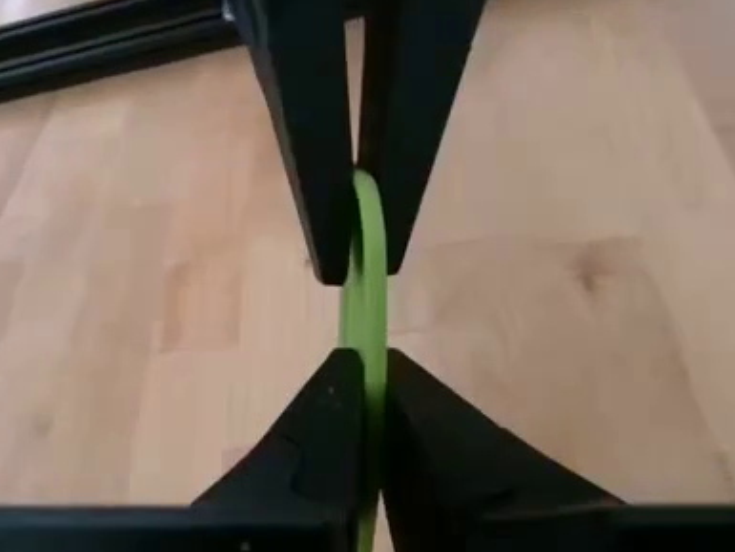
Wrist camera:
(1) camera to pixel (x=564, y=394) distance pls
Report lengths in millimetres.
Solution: Roughly 253 millimetres.
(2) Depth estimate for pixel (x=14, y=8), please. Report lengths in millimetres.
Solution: Its depth is about 488 millimetres.
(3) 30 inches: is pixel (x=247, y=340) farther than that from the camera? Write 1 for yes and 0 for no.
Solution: 0
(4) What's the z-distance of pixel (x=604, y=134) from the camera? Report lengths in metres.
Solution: Around 0.324 metres.
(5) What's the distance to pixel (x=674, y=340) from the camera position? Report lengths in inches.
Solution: Its depth is about 10.1 inches.
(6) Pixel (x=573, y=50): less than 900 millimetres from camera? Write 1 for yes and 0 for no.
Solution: 1
